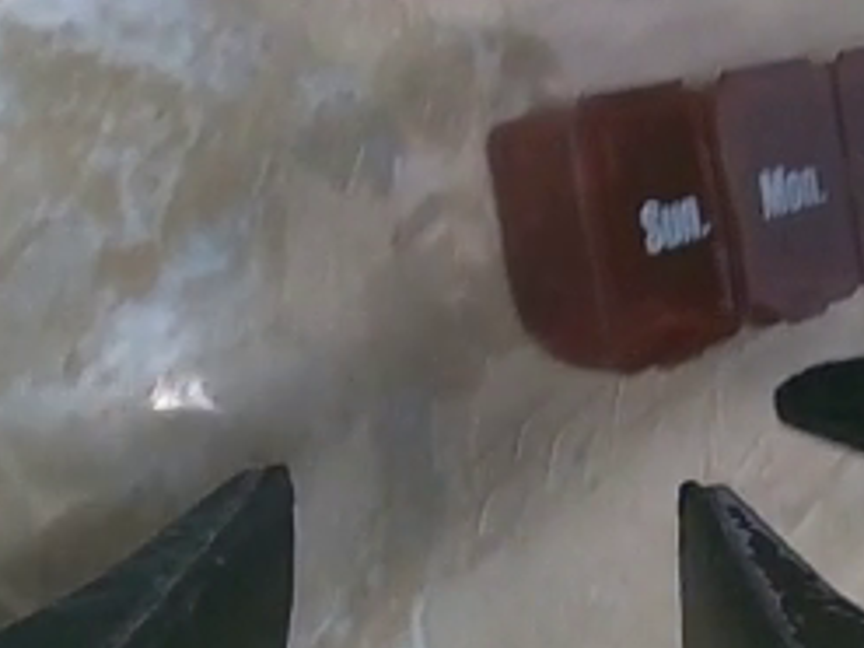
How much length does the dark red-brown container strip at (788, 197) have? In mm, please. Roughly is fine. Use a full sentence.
Judging from the image, the dark red-brown container strip at (788, 197) is about 40 mm long.

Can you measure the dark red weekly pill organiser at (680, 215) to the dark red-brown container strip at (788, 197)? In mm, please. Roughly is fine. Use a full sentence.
Taking depth into account, the dark red weekly pill organiser at (680, 215) and the dark red-brown container strip at (788, 197) are 24 mm apart.

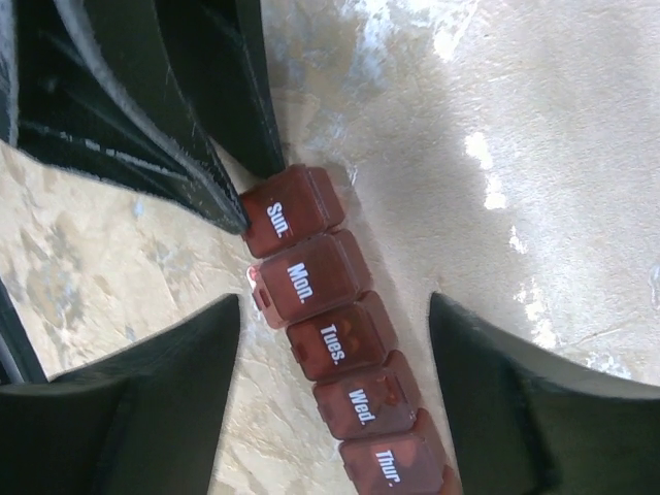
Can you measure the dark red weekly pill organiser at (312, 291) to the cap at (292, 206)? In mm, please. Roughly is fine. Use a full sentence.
Taking depth into account, the dark red weekly pill organiser at (312, 291) and the cap at (292, 206) are 33 mm apart.

